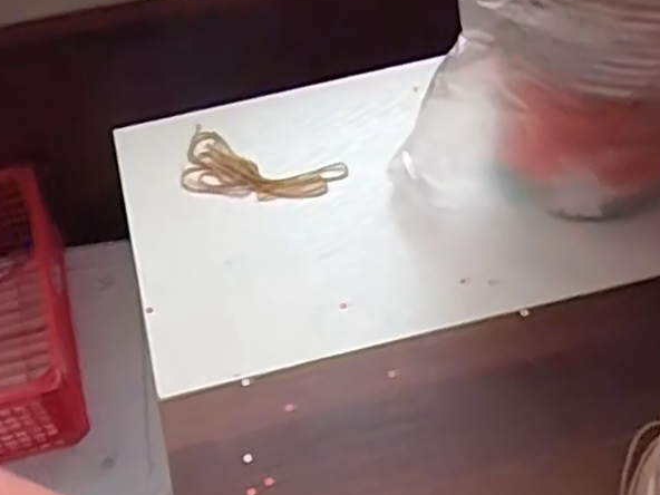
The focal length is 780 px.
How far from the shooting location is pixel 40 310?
1098 millimetres

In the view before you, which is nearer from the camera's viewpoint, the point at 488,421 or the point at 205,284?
the point at 488,421

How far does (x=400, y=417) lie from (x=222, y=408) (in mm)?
117

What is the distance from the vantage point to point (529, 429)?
1.635 feet

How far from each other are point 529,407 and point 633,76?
21.5 centimetres

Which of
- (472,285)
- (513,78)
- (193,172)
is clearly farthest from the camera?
(193,172)

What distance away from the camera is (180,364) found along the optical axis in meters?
0.531

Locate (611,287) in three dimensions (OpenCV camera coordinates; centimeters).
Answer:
(20.0, 2.9, 57.4)

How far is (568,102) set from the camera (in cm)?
50.3

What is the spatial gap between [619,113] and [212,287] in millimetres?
302

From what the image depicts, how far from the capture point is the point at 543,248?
590 millimetres

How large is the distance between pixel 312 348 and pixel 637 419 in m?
0.210

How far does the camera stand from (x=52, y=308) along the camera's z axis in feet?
3.617

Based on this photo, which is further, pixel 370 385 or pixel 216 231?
pixel 216 231

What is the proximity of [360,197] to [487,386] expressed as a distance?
193 mm

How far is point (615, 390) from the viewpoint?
0.511 m

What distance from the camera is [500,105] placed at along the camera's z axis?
0.520 meters

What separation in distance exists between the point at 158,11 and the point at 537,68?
0.595 meters

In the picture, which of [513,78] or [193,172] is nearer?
[513,78]

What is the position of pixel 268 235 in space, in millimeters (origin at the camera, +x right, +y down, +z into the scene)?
(-49, -9, 610)

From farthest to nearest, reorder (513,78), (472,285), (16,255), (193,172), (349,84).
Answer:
(16,255)
(349,84)
(193,172)
(472,285)
(513,78)

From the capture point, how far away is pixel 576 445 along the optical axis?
491 millimetres

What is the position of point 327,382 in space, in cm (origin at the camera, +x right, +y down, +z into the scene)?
(-0.2, 9.1, 52.5)
